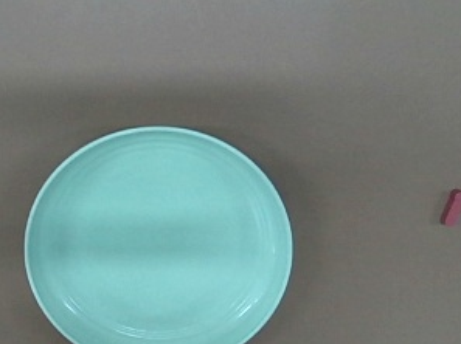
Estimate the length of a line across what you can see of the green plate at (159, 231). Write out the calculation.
True size ≈ 19.5 cm
Edges: (25, 249), (291, 249)
Size in the image = 291 - 25 = 266 px
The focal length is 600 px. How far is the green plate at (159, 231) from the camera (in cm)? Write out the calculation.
Depth = focal length · true size / size in the image = 600 · 19.5 / 266 = 44.0 cm
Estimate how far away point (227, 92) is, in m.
0.43
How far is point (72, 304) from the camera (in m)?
0.47
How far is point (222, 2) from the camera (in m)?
0.41
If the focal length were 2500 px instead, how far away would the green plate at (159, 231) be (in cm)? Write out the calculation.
Depth = focal length · true size / size in the image = 2500 · 19.5 / 266 = 183.3 cm
